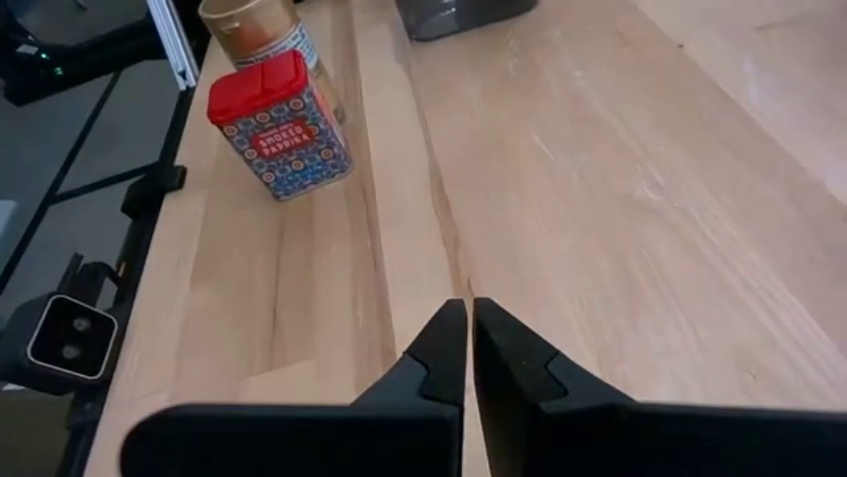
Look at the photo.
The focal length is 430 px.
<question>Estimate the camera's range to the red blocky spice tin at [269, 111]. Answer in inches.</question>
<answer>Maybe 10.4 in.</answer>
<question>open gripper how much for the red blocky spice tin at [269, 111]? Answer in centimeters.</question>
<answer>roughly 6.6 cm</answer>
